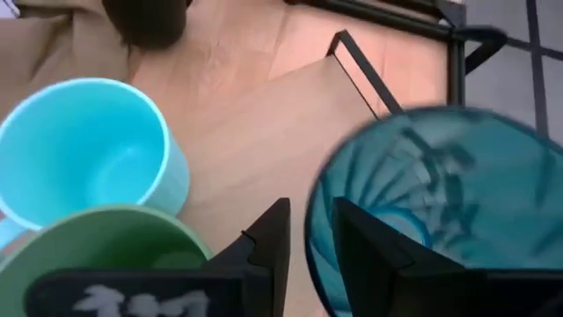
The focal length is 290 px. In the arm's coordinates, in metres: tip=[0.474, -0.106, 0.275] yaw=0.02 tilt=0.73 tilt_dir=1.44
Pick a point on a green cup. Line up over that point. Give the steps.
Green cup: pixel (118, 237)
Going straight down, the gripper lands at: (273, 239)
Gap right in the picture: about -0.088 m
Gap up in the picture: about -0.007 m
Picture right, in the arm's axes = (cos(yaw), sin(yaw)) = (cos(0.02), sin(0.02)) = (1.000, 0.020)
Picture up, in the arm's axes = (-sin(yaw), cos(yaw)) = (-0.020, 1.000)
Move = gap right * picture right + gap up * picture up = -0.088 * (1.000, 0.020) + (-0.007) * (-0.020, 1.000) = (-0.088, -0.009) m
Goal = tip + move = (0.474, -0.106) + (-0.088, -0.009) = (0.386, -0.115) m
Length of the move = sqrt((-0.088)^2 + (-0.009)^2) = 0.088 m
Lined up already (within 0.02 m)? 0.088 >= 0.02, so no
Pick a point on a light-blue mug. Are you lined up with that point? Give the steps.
Light-blue mug: pixel (92, 155)
Going straight down, the gripper lands at: (273, 239)
Gap right in the picture: about -0.139 m
Gap up in the picture: about 0.056 m
Picture right, in the arm's axes = (cos(yaw), sin(yaw)) = (cos(0.02), sin(0.02)) = (1.000, 0.020)
Picture up, in the arm's axes = (-sin(yaw), cos(yaw)) = (-0.020, 1.000)
Move = gap right * picture right + gap up * picture up = -0.139 * (1.000, 0.020) + 0.056 * (-0.020, 1.000) = (-0.140, 0.053) m
Goal = tip + move = (0.474, -0.106) + (-0.140, 0.053) = (0.334, -0.053) m
Length of the move = sqrt((-0.140)^2 + 0.053^2) = 0.150 m
Lined up (within 0.02 m)? 0.150 >= 0.02, so no
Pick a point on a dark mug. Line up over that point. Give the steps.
Dark mug: pixel (147, 20)
Going straight down, the gripper lands at: (273, 239)
Gap right in the picture: about -0.164 m
Gap up in the picture: about 0.280 m
Picture right, in the arm's axes = (cos(yaw), sin(yaw)) = (cos(0.02), sin(0.02)) = (1.000, 0.020)
Picture up, in the arm's axes = (-sin(yaw), cos(yaw)) = (-0.020, 1.000)
Move = gap right * picture right + gap up * picture up = -0.164 * (1.000, 0.020) + 0.280 * (-0.020, 1.000) = (-0.170, 0.277) m
Goal = tip + move = (0.474, -0.106) + (-0.170, 0.277) = (0.304, 0.171) m
Length of the move = sqrt((-0.170)^2 + 0.277^2) = 0.325 m
Lined up already (within 0.02 m)? 0.325 >= 0.02, so no
